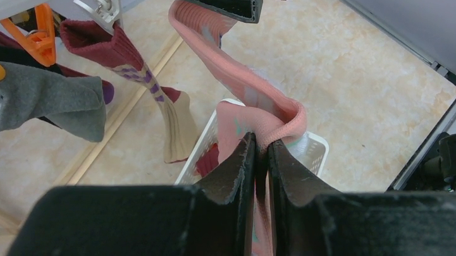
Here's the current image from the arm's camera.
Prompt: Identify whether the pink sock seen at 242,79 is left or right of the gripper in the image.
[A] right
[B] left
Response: [B] left

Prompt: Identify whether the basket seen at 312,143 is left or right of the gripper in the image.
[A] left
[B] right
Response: [B] right

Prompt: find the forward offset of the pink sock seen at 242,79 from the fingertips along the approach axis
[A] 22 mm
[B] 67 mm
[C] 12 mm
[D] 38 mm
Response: [D] 38 mm

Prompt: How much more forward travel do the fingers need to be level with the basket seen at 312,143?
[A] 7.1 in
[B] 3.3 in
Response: [A] 7.1 in

